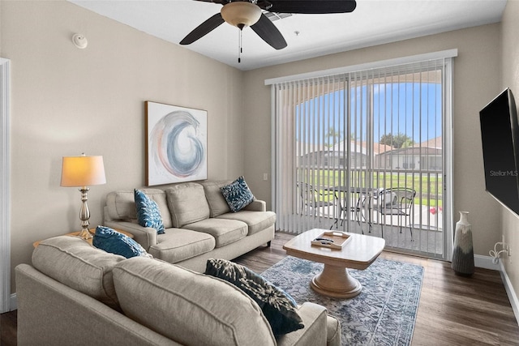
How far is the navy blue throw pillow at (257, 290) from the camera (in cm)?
113.6
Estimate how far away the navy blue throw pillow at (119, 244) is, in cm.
163.1
